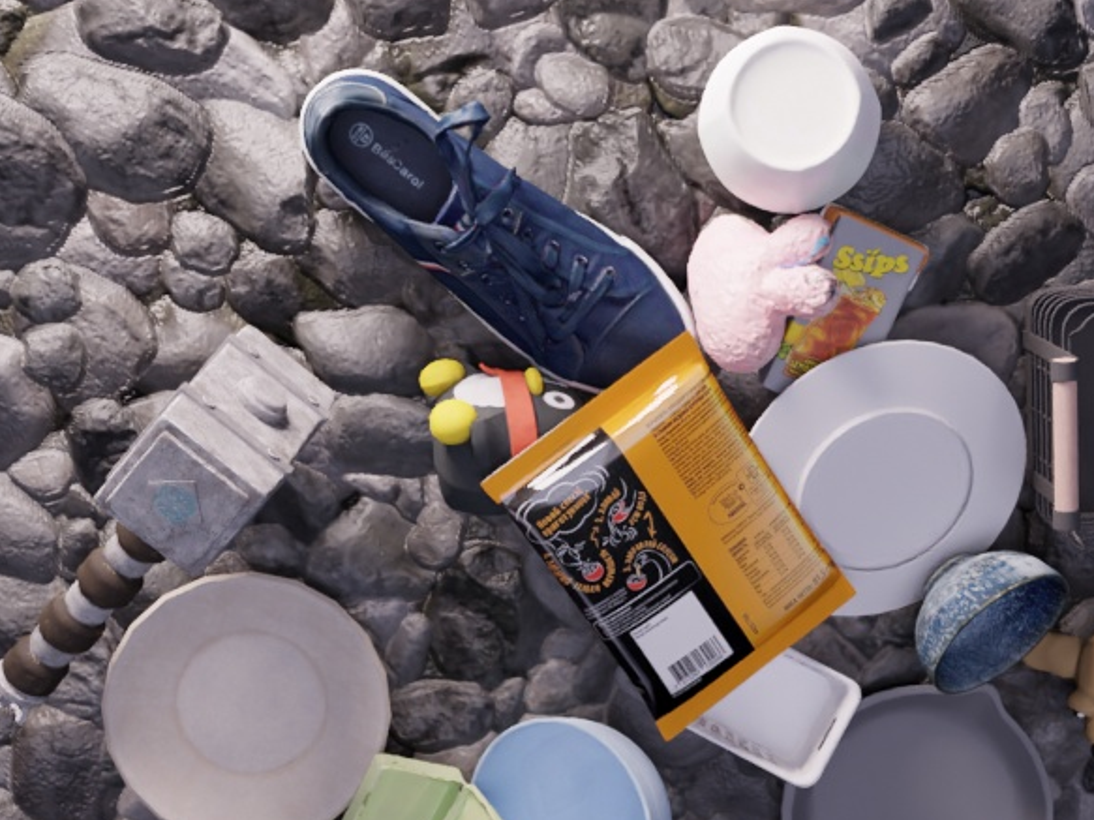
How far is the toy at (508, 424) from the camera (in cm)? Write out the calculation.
Endpoints: (425, 395), (587, 396)
True size: about 10.4 cm
Size in pixels = sqrt((587 - 425)^2 + (396 - 395)^2) = 162 px
Focal length: about 1720 px
Distance = focal length * true size / size in pixels = 1720 * 10.4 / 162 = 110.4 cm
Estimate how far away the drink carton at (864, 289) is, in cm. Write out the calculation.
Endpoints: (842, 207), (774, 393)
True size: about 13.0 cm
Size in pixels = sqrt((842 - 774)^2 + (393 - 207)^2) = 198 px
Distance = focal length * true size / size in pixels = 1720 * 13.0 / 198 = 112.9 cm
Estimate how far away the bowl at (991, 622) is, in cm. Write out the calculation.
Endpoints: (915, 618), (1059, 617)
True size: about 9.9 cm
Size in pixels = sqrt((1059 - 915)^2 + (618 - 617)^2) = 144 px
Distance = focal length * true size / size in pixels = 1720 * 9.9 / 144 = 118.2 cm
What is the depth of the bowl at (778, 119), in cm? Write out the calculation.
Endpoints: (788, 26), (788, 214)
True size: about 11.7 cm
Size in pixels = 214 - 26 = 188 px
Distance = focal length * true size / size in pixels = 1720 * 11.7 / 188 = 107.0 cm
